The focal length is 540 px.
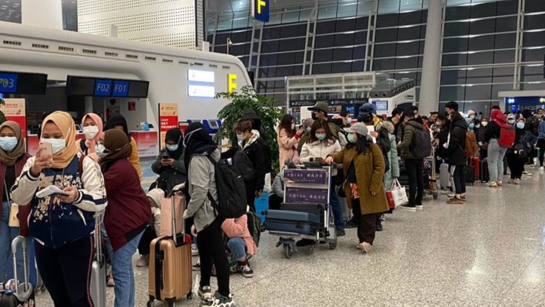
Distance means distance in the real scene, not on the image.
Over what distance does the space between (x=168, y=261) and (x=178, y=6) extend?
1157 cm

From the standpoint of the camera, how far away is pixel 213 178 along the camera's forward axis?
409cm

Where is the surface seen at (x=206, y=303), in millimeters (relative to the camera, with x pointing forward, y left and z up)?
(4212, 523, -1177)

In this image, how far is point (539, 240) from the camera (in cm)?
665

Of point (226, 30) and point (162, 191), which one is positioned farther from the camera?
point (226, 30)

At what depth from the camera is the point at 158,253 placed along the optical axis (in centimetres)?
418

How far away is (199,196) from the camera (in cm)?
396

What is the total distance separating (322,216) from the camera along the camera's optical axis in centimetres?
609

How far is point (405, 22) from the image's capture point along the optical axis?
29.2 m

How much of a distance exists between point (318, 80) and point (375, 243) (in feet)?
50.2

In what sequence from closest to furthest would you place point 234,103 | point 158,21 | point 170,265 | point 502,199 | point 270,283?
point 170,265 → point 270,283 → point 234,103 → point 502,199 → point 158,21

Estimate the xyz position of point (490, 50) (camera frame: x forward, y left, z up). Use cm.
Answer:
(2741, -1065, 505)

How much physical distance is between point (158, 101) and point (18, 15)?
23.0m

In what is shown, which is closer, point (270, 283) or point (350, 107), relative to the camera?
point (270, 283)

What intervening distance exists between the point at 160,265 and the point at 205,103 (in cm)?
998

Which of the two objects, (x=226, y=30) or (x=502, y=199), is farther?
(x=226, y=30)

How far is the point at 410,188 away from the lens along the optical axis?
9341 mm

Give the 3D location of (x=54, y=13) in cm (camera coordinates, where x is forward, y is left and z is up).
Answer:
(1087, 446, 286)

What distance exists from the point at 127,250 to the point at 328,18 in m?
28.9

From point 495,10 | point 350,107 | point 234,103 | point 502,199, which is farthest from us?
point 495,10

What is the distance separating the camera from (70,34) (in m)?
10.5

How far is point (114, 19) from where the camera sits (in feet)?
51.8

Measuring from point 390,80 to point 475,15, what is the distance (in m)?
10.6
